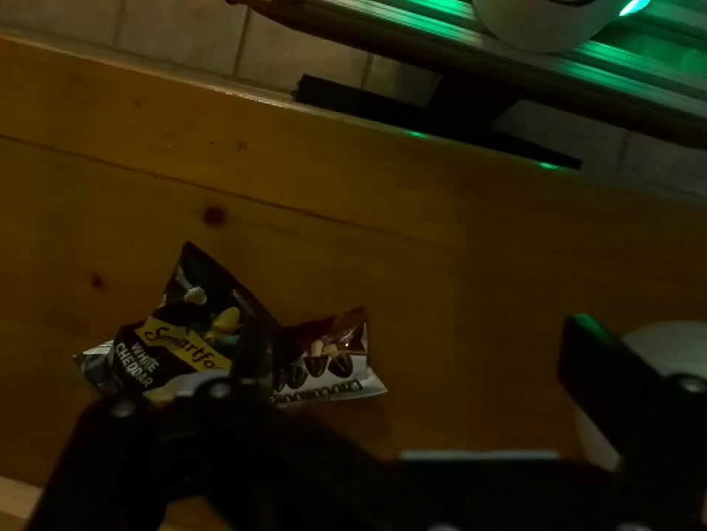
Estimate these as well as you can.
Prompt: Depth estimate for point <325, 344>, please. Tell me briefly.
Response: Depth: 43.9 centimeters.

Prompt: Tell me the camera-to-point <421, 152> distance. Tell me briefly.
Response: Looks like 44.8 centimeters.

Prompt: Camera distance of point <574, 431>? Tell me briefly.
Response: Looks like 46.8 centimeters.

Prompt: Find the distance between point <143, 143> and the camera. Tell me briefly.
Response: Close to 45.3 centimeters.

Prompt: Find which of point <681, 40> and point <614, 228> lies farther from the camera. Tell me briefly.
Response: The farther one is point <681, 40>.

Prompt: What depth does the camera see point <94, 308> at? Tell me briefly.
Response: 46.9 centimeters or so.

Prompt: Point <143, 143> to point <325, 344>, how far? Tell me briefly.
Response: approx 23.2 centimeters

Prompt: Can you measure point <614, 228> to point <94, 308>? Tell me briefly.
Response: I get 44.6 centimeters.

